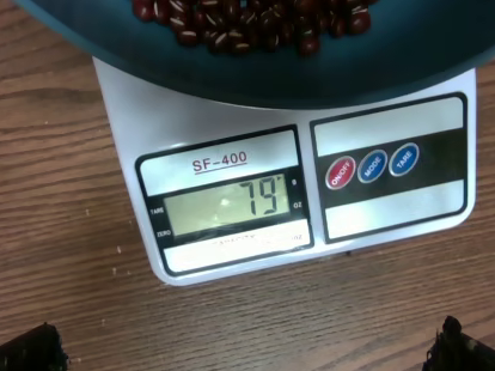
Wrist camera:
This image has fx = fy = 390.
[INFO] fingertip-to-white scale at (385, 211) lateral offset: Right: 6.0 centimetres
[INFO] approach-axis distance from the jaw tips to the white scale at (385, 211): 9.0 centimetres
